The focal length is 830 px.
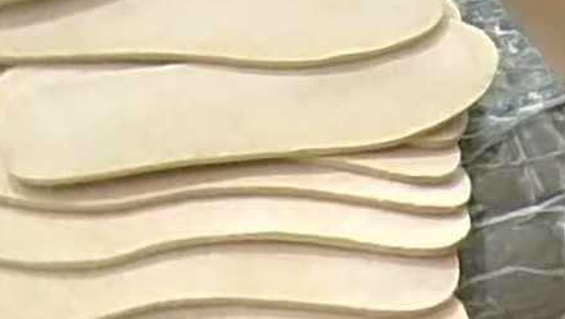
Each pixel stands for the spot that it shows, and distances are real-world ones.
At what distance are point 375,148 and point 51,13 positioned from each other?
192mm

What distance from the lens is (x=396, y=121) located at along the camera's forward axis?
17.03 inches

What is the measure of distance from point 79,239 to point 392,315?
150mm

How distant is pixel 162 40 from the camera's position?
0.447 metres

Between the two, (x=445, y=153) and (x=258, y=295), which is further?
(x=445, y=153)

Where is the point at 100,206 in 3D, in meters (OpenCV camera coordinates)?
(-0.088, 0.022, 0.400)

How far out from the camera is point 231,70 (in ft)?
1.447

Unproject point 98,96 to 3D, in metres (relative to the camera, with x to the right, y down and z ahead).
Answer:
(-0.094, -0.032, 0.429)

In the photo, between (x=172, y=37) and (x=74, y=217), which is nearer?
(x=74, y=217)

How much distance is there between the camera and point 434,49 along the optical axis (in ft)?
1.546

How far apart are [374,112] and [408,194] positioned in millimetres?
51

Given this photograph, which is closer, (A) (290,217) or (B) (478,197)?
(A) (290,217)

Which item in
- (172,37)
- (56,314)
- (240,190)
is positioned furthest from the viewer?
(172,37)

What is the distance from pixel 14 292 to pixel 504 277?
23.4 centimetres

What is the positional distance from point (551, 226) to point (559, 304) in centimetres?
4.8

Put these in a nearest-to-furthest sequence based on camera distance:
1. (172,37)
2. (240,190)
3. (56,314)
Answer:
1. (56,314)
2. (240,190)
3. (172,37)

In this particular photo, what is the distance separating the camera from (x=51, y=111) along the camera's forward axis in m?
0.421

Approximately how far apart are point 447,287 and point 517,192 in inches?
3.64

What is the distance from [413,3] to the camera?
1.608 feet

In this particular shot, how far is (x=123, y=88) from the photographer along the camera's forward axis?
0.434 m

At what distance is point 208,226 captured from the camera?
395 mm

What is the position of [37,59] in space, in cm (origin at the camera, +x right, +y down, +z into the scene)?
(-13.1, -5.3, 45.0)

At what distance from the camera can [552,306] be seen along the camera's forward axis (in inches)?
15.61
